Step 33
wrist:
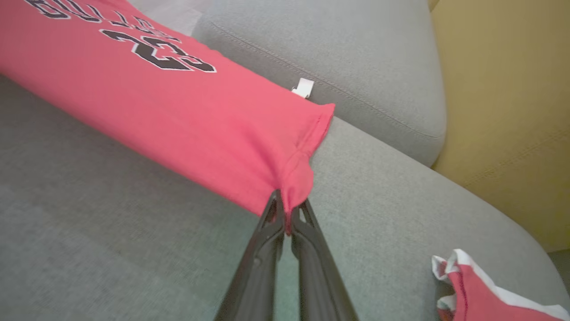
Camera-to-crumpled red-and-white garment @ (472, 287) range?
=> 0.156m.
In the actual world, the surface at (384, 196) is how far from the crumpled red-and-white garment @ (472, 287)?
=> 0.102m.
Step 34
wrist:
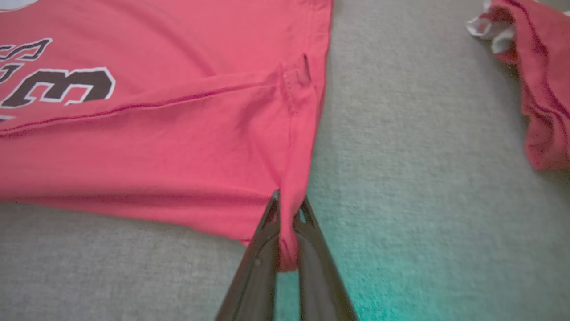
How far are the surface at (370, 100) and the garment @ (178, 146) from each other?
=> 0.113m.
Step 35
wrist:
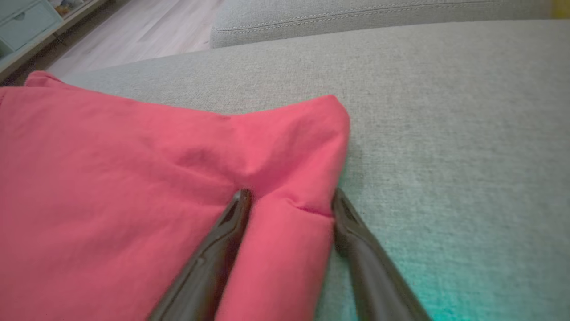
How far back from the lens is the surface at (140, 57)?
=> 1.190m.
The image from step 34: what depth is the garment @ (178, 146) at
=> 0.116m.
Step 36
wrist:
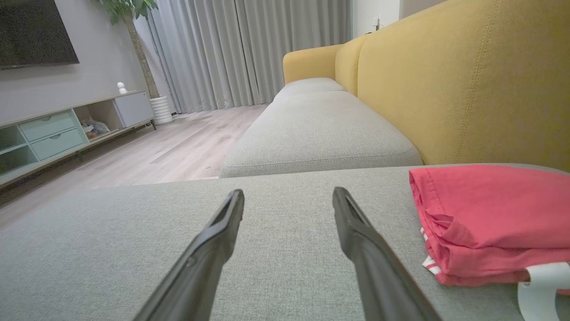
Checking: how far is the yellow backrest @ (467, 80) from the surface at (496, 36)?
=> 0.082m.
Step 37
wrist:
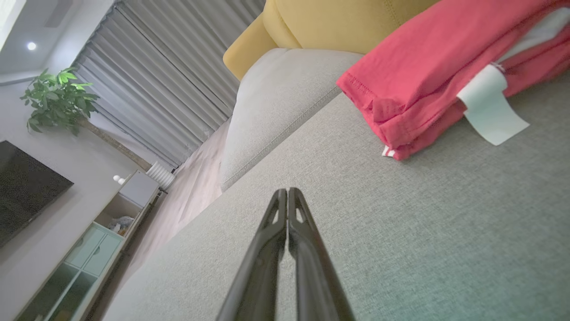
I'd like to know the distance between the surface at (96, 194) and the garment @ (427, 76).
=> 3.219m.
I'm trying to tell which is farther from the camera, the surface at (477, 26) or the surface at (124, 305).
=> The surface at (124, 305).
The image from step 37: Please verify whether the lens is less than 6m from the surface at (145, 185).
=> Yes.
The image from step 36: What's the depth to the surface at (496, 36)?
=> 0.372m.
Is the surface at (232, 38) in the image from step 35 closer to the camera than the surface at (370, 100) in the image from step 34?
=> No.
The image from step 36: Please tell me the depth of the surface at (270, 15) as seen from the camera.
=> 2.997m.
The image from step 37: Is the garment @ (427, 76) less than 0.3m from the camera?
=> Yes.
